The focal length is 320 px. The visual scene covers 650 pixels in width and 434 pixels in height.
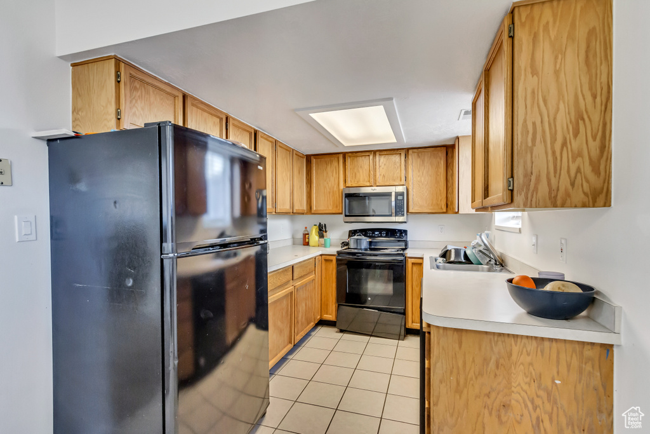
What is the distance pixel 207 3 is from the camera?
1.28m

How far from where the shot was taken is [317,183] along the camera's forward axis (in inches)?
155

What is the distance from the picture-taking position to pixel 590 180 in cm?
115

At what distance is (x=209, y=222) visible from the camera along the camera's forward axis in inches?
56.9

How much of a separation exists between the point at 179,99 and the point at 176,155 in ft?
2.73

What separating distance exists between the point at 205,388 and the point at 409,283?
2341 millimetres

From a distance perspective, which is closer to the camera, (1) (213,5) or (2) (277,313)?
(1) (213,5)

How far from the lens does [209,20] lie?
4.22ft

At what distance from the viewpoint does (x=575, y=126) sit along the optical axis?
45.5 inches

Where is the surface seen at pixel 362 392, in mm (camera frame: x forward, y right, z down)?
(2240, 267, 1239)

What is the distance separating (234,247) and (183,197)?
0.43m

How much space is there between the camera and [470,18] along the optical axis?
1.25 meters

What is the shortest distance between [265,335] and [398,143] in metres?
2.38

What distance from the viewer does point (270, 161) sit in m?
3.06

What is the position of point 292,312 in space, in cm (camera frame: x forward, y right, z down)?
(286, -30, 87)

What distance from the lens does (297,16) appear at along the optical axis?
1245 mm

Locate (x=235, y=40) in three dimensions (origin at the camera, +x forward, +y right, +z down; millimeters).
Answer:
(1409, -399, -782)

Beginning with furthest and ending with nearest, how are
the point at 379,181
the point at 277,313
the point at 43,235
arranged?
the point at 379,181, the point at 277,313, the point at 43,235

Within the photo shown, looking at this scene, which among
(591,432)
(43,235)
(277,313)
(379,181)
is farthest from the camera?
(379,181)

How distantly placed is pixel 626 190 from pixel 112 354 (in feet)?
6.64

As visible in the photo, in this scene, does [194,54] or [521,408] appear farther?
[194,54]

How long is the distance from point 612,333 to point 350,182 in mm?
2937
